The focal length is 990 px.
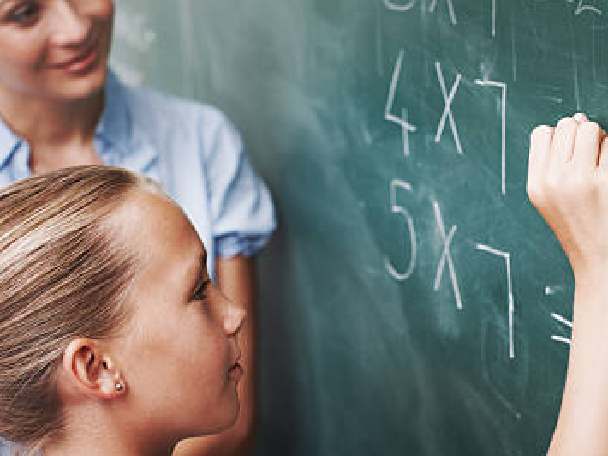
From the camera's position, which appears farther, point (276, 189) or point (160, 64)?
point (160, 64)

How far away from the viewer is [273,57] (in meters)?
1.93

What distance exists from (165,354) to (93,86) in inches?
24.5

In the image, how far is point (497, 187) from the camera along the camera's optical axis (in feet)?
4.23

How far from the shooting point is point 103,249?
1.06 meters

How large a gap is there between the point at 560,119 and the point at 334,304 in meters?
0.82

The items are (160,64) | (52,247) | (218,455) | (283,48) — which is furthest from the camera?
(160,64)

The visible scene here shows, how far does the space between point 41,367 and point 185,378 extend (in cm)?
15

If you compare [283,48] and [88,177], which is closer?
[88,177]

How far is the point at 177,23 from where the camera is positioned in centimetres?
248

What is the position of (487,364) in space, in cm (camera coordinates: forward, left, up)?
(140, -26, -19)

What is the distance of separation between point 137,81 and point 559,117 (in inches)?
76.8

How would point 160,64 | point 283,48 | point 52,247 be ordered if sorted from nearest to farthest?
point 52,247, point 283,48, point 160,64

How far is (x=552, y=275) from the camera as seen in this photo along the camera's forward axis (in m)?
1.21

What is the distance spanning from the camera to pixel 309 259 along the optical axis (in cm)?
196

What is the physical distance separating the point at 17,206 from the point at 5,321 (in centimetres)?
12

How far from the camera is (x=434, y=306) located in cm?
151

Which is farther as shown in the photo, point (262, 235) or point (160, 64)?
point (160, 64)

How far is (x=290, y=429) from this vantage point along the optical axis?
2.21 meters

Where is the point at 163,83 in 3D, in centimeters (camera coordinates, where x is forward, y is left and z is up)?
(271, 38, 39)

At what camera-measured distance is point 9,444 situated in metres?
1.17

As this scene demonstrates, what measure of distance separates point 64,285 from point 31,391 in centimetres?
13

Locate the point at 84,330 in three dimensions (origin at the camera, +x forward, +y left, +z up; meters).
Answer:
(1.05, 0.23, -0.11)
